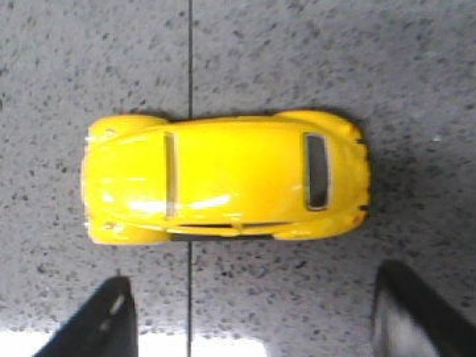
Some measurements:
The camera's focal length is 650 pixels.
Operator: Do you know how far the fingertips are from the yellow beetle at (x=284, y=175) in cm? Just the number.
Robot: 10.2
